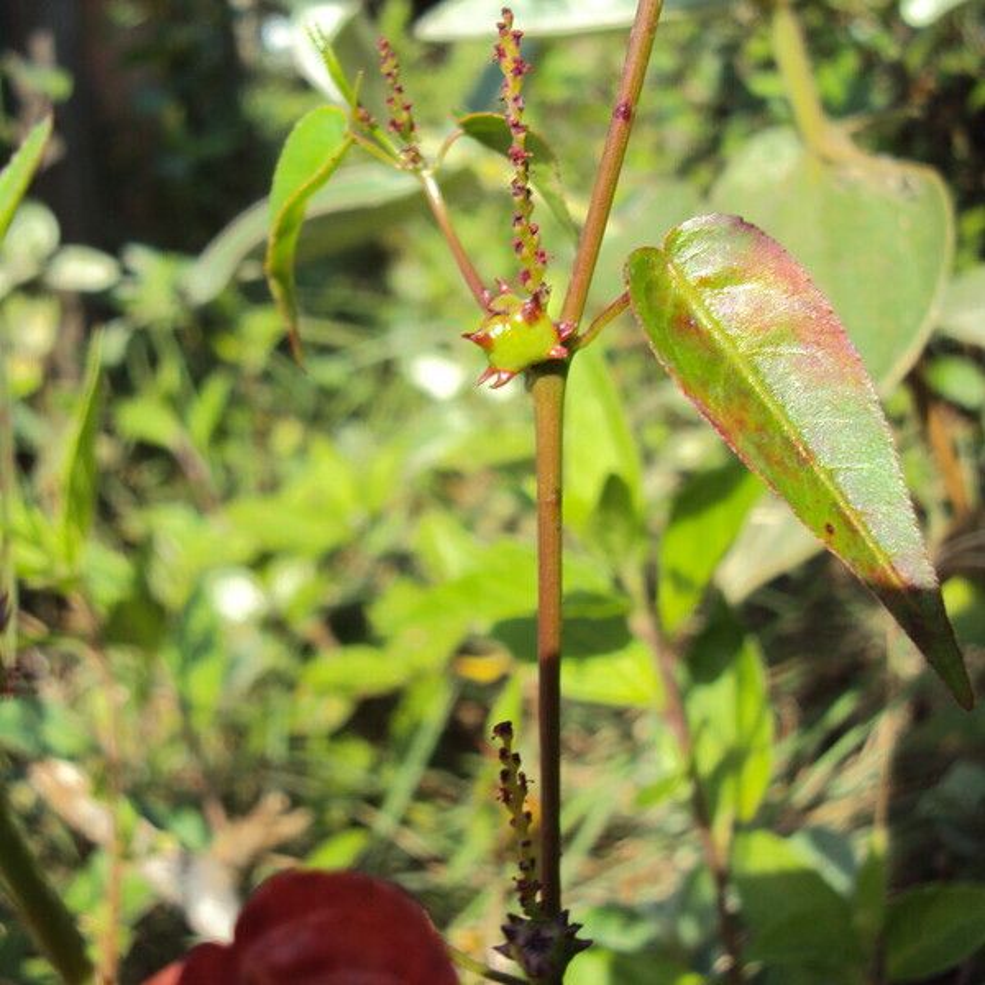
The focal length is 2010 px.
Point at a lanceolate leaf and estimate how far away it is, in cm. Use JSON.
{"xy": [795, 407], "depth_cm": 13.4}
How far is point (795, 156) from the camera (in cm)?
27.0
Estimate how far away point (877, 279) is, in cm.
24.1
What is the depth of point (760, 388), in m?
0.135
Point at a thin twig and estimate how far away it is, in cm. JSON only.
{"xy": [696, 790], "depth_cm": 21.1}
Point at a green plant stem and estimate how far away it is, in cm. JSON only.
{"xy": [550, 627], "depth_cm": 14.6}
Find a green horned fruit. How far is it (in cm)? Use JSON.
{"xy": [517, 339], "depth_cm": 14.0}
